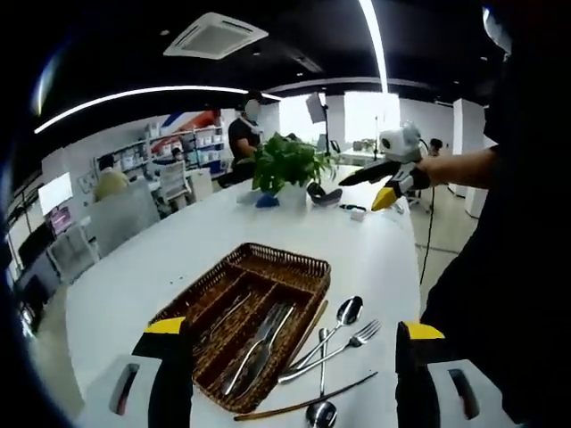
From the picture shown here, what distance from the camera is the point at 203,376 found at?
20.4cm

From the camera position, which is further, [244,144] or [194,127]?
[194,127]

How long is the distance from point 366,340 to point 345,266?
0.716 ft

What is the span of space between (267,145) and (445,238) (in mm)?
2225

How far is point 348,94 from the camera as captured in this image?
3848 millimetres

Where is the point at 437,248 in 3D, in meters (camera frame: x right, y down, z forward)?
(1.526, 0.187, 1.615)

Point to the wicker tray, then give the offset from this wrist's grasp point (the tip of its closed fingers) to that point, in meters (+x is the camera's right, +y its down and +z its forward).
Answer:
(299,260), offset (0.010, 0.021, 0.324)

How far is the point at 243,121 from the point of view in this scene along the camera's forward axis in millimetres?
1423

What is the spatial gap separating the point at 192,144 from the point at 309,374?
4.127 meters

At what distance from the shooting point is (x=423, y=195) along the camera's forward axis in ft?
10.112

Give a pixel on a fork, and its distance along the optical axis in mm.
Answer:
[361,338], 286 mm

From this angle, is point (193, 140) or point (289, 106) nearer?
point (193, 140)

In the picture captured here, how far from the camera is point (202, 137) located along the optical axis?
14.211 feet

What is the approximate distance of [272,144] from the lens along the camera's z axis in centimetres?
73.8

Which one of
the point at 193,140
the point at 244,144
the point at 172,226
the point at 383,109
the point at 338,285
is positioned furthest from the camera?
the point at 383,109

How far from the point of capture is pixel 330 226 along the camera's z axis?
675 mm

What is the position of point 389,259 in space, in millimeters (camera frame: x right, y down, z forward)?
(260, 81, 477)

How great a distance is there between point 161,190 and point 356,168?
260.7 cm

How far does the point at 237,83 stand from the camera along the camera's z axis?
348.3 cm
